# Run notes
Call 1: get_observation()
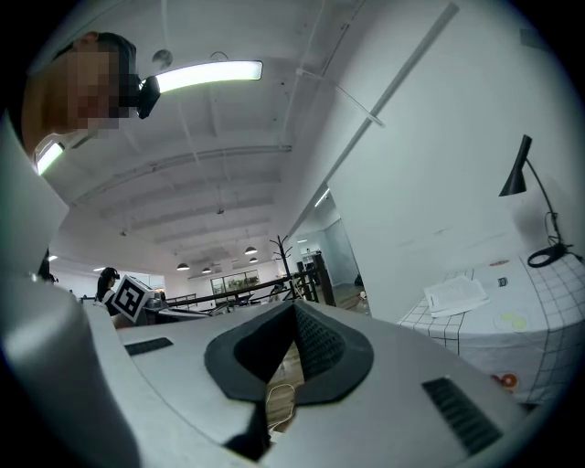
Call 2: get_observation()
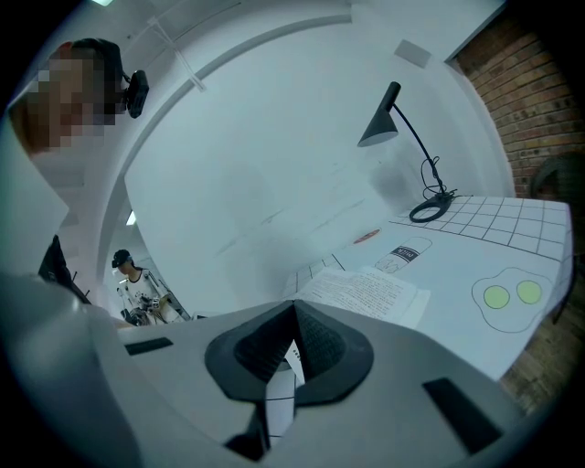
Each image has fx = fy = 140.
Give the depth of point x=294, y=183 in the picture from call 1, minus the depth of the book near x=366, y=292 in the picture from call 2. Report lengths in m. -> 2.55 m.
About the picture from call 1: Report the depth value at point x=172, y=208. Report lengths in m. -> 3.29 m.
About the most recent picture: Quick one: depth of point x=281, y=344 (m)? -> 0.08 m.
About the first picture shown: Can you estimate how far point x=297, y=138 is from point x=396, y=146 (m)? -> 1.97 m.
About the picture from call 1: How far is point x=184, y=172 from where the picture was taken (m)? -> 2.43 m.
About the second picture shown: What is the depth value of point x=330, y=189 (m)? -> 0.59 m.
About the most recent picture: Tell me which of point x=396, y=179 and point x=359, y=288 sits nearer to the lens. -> Point x=359, y=288.
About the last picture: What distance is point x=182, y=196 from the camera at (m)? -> 0.67 m.
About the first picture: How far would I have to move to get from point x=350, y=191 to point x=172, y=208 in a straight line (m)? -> 4.66 m.
